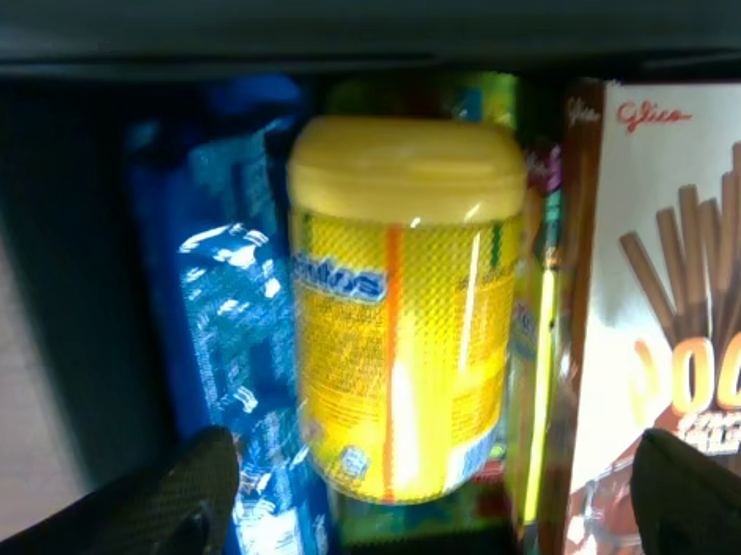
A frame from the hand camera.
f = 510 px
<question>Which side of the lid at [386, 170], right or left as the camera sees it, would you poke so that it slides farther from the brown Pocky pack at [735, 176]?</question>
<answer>right</answer>
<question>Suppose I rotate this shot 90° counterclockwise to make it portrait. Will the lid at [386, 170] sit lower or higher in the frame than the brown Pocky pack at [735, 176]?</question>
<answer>lower</answer>
